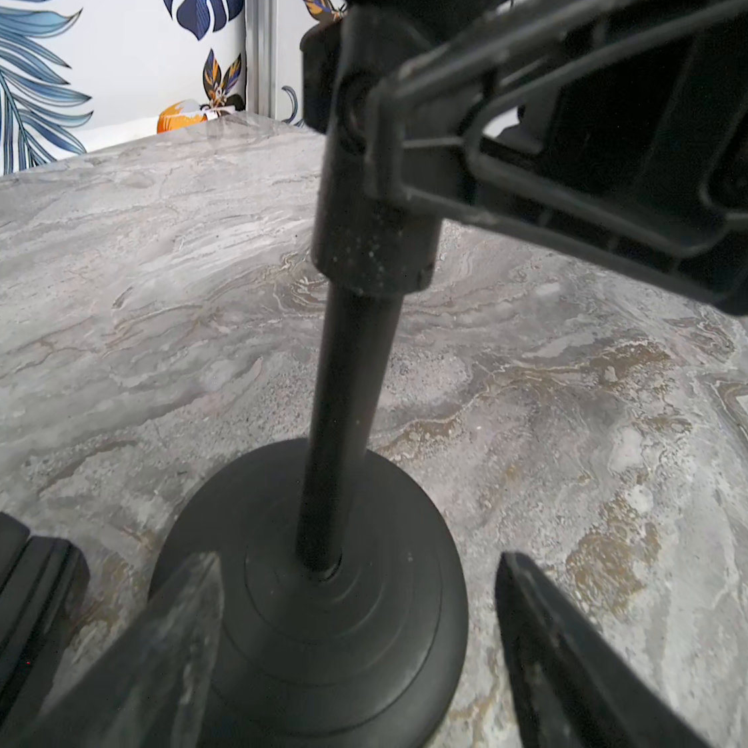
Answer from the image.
**Is the upright black pole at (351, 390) less than 5 centimetres from the gripper's fingertips? Write 1 for yes and 0 for no.**
1

